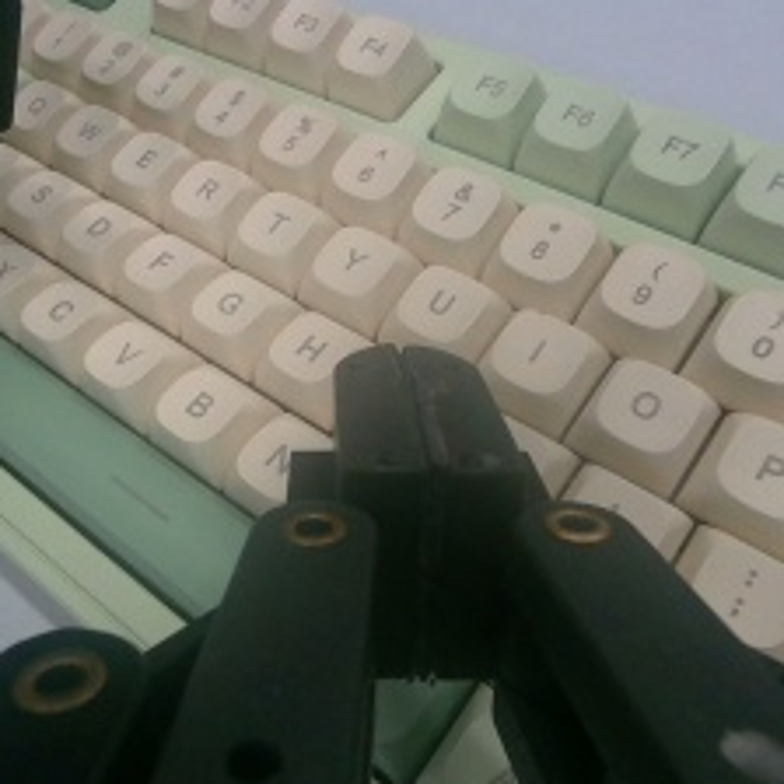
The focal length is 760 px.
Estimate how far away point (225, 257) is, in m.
0.15
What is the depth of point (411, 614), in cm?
8.1
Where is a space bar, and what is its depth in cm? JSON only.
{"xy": [127, 495], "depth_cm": 12.4}
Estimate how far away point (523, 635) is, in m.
0.08
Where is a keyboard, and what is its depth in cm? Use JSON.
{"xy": [288, 183], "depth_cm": 15.3}
